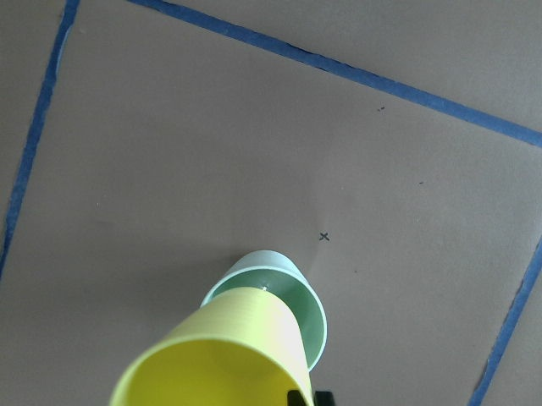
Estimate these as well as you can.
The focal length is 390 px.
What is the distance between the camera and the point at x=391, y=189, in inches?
11.8 inches
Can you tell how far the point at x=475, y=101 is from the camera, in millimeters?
292 millimeters
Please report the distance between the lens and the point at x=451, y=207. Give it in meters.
0.302 meters
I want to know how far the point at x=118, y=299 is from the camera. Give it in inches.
12.3 inches
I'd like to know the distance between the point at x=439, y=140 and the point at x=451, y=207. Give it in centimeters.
5.3 centimeters
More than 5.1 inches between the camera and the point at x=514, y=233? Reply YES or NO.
YES
